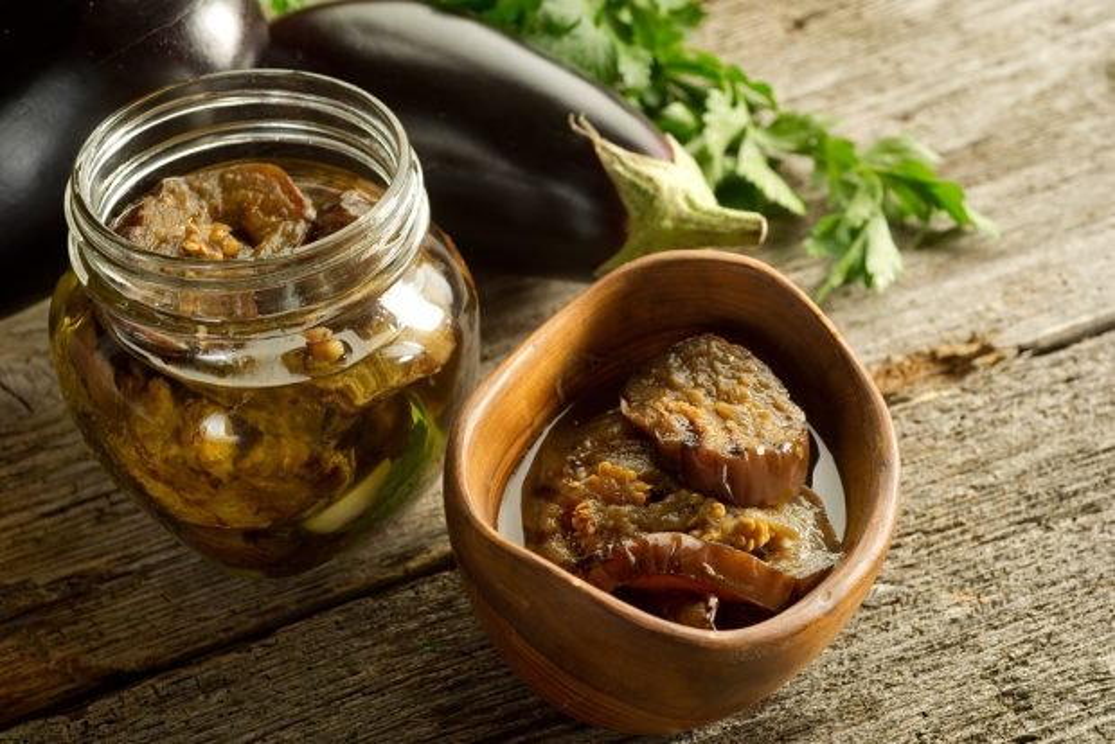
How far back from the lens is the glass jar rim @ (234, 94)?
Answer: roughly 47.5 cm
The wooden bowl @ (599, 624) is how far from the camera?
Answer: roughly 41.1 cm
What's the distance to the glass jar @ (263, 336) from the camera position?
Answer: roughly 43.7 cm
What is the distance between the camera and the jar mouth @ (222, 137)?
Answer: roughly 48.2 cm
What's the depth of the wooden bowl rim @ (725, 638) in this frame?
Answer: roughly 40.8 cm
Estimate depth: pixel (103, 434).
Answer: roughly 45.5 cm
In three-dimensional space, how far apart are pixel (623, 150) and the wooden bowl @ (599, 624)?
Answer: roughly 15.4 cm
